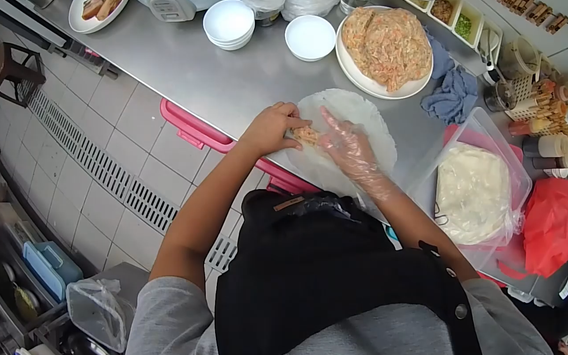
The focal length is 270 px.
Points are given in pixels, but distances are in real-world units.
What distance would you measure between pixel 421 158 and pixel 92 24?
3.072 ft

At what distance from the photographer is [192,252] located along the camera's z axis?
0.353 m

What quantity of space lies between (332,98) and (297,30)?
0.164m

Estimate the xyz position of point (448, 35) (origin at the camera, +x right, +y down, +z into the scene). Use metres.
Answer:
(0.422, -0.357, 0.534)

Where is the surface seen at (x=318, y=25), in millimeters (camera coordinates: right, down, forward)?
(67, -315, 498)

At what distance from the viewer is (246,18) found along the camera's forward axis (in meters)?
0.484

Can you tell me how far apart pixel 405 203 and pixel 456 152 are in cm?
25.1

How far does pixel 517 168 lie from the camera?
53.7cm

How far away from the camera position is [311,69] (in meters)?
0.570

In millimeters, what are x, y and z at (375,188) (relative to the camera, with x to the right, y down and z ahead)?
(152, 21, 440)

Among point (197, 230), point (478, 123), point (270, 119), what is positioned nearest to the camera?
point (197, 230)

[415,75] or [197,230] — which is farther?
[415,75]

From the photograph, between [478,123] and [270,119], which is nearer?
[270,119]

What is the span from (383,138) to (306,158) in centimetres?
17.3

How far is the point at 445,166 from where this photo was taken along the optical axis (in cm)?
53.2

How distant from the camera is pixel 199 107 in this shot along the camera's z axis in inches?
22.33

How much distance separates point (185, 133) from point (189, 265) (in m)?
0.566

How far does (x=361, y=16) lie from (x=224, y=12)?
0.289m

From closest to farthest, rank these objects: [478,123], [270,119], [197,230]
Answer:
[197,230] → [270,119] → [478,123]

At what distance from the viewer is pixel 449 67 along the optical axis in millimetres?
540

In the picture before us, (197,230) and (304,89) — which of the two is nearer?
(197,230)

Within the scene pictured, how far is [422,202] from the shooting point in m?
0.540

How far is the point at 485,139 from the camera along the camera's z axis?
547 mm
